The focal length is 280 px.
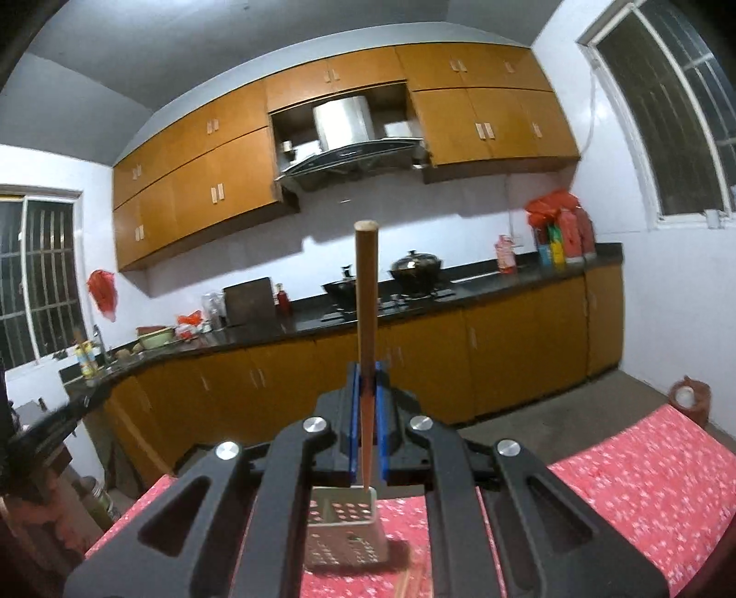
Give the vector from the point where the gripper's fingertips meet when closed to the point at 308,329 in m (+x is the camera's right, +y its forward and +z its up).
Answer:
(-0.292, 1.270, -0.109)

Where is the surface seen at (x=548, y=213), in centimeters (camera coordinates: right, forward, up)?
(121.3, 154.6, 58.2)

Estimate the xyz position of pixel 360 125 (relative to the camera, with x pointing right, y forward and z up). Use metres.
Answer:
(-0.039, 1.483, 1.058)

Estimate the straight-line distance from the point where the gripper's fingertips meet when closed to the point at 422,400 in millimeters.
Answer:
1408

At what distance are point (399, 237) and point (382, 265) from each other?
22.2 centimetres

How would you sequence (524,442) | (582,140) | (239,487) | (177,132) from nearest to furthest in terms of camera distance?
(239,487)
(524,442)
(582,140)
(177,132)

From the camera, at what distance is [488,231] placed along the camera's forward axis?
5.931ft

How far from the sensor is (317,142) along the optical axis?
1.795m

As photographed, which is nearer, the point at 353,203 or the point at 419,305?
the point at 419,305

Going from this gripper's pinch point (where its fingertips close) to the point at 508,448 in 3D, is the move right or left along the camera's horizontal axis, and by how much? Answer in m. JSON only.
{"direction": "right", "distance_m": 0.039}

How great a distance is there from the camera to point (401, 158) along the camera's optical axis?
1.554 meters

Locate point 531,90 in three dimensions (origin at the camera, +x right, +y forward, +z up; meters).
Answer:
(1.136, 1.292, 1.443)

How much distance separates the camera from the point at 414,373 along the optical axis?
54.83 inches

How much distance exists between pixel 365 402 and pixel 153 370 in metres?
1.944

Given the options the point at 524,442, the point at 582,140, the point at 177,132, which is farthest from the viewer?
the point at 177,132

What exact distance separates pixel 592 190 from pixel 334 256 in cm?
188.8

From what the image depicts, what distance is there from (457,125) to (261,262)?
1611mm

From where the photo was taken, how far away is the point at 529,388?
1.373 metres

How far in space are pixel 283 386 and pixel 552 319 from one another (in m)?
1.517

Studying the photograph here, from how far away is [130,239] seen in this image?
1.621 metres

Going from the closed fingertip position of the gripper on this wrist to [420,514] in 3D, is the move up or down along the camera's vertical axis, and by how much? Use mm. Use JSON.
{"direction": "down", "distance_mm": 307}

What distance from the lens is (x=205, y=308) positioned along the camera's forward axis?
1.895m

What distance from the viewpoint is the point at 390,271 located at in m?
1.612

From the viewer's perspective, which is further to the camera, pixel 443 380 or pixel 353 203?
pixel 353 203

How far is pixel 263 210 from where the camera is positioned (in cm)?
162.1

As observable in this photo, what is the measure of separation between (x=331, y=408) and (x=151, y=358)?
1.975 meters
